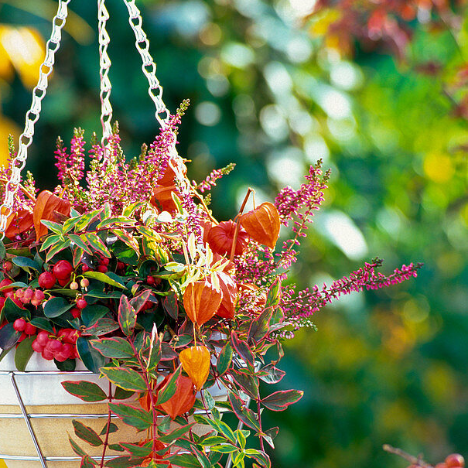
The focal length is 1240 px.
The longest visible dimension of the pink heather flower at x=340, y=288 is 11.9 centimeters.
